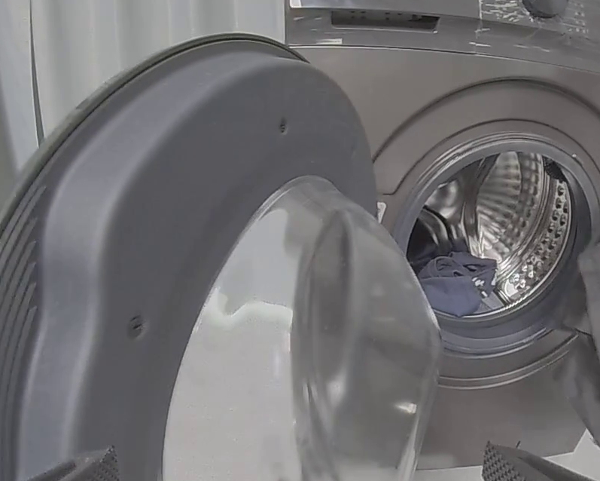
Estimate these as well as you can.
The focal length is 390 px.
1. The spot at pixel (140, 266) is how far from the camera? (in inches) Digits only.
5.0
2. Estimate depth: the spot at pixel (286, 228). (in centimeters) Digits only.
21.0
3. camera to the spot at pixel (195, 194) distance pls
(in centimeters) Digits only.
15.0
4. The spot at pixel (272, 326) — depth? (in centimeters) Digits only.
18.2
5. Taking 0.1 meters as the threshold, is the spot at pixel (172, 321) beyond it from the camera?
yes
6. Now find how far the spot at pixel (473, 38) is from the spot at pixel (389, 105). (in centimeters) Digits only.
12.7
